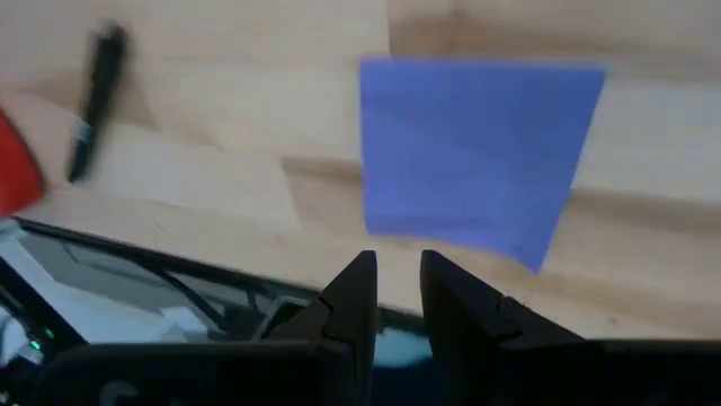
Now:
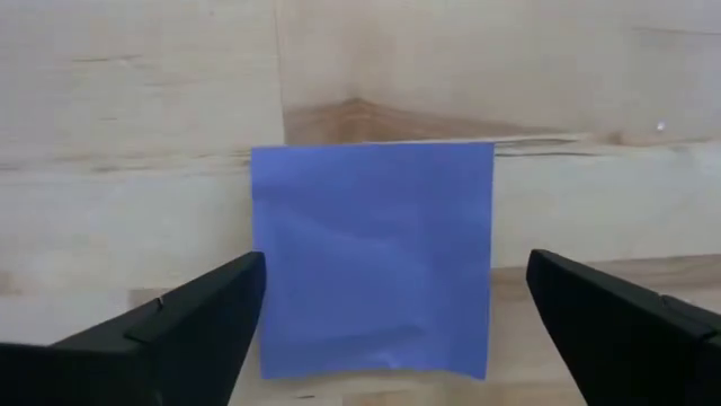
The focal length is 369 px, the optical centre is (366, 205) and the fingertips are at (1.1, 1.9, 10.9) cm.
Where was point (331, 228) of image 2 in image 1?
[424, 131]
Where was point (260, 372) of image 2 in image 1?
[365, 228]
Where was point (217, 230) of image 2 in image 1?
[337, 120]
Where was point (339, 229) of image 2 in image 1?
[430, 133]
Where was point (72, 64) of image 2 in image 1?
out of view
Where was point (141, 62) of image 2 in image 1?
out of view
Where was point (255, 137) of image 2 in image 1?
[362, 45]
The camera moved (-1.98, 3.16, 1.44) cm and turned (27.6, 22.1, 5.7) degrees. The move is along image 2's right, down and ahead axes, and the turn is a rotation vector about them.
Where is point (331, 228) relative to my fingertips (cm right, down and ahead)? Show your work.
Match in image 1: (424, 131)
Lens distortion: small
With the camera's turn undone = (424, 131) rotated by (-27.6, -22.1, -5.7) degrees = (278, 317)
Shift in y = 317 − 228 = 89 px
Pixels from centre = 317 − 205 = 112 px
Depth = (focal length × move down − pixels from centre × move ahead) ÷ shift = (369 × 3.16 − 112 × 1.44) ÷ 89 = (1166.04 − 161.28) ÷ 89 = 1004.76 ÷ 89 = 11.3 cm
Right of the camera = (x − centre x) × depth ÷ focal length = (331 − 366) × 11.3 ÷ 369 = -1.1 cm
Down from the camera = (y − centre y) × depth ÷ focal length = (228 − 205) × 11.3 ÷ 369 = 0.7 cm
Offset = (right, down, depth) − fingertips = (-1.1, 0.7, 11.3) − (1.1, 1.9, 10.9) = (-2.2, -1.2, 0.4) cm
Would closing now pinch that exact spot? maybe
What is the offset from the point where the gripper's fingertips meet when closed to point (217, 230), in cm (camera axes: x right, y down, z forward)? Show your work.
Match in image 1: (337, 120)
Lens distortion: small
With the camera's turn undone = (337, 120) rotated by (-27.6, -22.1, -5.7) degrees = (177, 316)
Shift in y = 316 − 230 = 86 px
Pixels from centre = 316 − 205 = 111 px
Depth = (focal length × move down − pixels from centre × move ahead) ÷ shift = (369 × 3.16 − 111 × 1.44) ÷ 86 = (1166.04 − 159.84) ÷ 86 = 1006.2 ÷ 86 = 11.7 cm
Right of the camera = (x − centre x) × depth ÷ focal length = (217 − 366) × 11.7 ÷ 369 = -4.7 cm
Down from the camera = (y − centre y) × depth ÷ focal length = (230 − 205) × 11.7 ÷ 369 = 0.8 cm
Offset = (right, down, depth) − fingertips = (-4.7, 0.8, 11.7) − (1.1, 1.9, 10.9) = (-5.8, -1.1, 0.8) cm
Would closing now pinch that exact spot? no
